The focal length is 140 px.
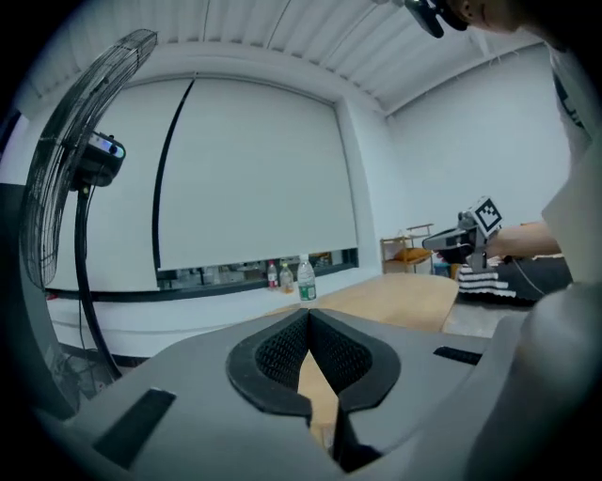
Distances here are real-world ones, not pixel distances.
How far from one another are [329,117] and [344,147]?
1.513ft

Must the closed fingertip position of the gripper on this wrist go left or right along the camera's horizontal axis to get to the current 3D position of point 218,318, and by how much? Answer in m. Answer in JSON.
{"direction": "left", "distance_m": 0.505}

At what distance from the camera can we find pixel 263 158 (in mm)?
1052

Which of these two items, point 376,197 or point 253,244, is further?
point 376,197

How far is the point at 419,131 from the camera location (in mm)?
1406

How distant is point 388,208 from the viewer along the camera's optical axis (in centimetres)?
143.2

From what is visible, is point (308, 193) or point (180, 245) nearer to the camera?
point (180, 245)

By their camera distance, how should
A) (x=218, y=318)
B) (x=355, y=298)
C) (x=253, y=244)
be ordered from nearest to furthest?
(x=355, y=298)
(x=218, y=318)
(x=253, y=244)

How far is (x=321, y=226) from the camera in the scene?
1258 mm

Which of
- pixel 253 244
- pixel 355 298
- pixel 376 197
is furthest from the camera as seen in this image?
pixel 376 197

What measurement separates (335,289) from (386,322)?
0.573 metres

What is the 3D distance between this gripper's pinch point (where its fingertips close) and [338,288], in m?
0.922

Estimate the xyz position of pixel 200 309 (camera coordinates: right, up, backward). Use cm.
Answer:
(-65.6, -44.6, -73.1)

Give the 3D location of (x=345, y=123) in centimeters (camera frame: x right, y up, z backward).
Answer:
(50.1, 140.8, -140.2)

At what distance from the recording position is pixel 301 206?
1.182 meters

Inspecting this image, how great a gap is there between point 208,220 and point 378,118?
2617mm

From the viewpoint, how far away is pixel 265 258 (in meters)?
1.020

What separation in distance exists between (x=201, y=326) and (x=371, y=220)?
1571 mm

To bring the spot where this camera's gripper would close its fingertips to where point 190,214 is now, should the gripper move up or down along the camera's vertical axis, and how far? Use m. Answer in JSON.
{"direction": "up", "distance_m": 0.221}

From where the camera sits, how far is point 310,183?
1.240 m

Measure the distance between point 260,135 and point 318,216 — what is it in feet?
2.916

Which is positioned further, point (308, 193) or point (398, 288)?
point (308, 193)

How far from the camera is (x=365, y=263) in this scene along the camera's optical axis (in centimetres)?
140.5

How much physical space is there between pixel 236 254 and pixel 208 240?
0.212 meters

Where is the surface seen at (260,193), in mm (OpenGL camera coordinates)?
(-337, 356, -1029)

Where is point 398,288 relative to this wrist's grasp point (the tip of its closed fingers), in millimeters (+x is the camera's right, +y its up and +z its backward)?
(461, -194, -503)

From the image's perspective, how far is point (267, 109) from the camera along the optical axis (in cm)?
108.3
